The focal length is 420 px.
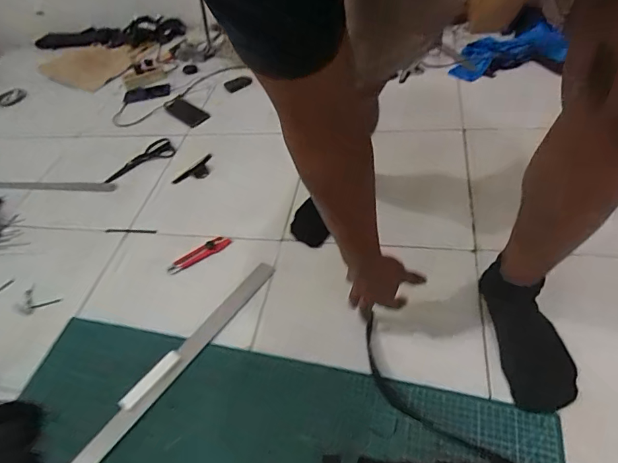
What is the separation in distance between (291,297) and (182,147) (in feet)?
2.112

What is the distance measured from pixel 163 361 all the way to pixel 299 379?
0.810 ft

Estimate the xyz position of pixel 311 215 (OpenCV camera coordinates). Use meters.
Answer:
(0.003, -0.037, 0.937)

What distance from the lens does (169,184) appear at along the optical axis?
112.8 centimetres

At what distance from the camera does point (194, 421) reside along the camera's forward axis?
68.8 centimetres

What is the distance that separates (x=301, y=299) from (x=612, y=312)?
604 mm

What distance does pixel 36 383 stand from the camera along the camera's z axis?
29.35 inches

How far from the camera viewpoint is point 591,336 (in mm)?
826

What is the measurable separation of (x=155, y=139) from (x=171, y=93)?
0.292m

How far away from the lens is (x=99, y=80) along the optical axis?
64.31 inches

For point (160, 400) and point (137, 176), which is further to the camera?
point (137, 176)

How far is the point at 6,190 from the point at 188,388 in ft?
2.909

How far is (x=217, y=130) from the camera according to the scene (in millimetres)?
1268

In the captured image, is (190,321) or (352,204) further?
(190,321)

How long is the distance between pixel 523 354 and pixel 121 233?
882 mm

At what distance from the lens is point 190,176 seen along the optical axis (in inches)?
44.74

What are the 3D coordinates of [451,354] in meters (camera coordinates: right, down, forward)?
(0.236, 0.206, 0.710)

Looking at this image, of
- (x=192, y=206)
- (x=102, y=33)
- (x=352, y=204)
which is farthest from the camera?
(x=102, y=33)

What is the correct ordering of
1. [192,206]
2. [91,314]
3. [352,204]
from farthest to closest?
[192,206]
[91,314]
[352,204]

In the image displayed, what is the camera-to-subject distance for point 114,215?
103.9 cm

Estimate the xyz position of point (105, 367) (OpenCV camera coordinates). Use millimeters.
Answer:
(-403, 267, 804)

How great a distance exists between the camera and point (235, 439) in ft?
2.193

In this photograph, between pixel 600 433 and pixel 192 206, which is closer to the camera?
pixel 600 433
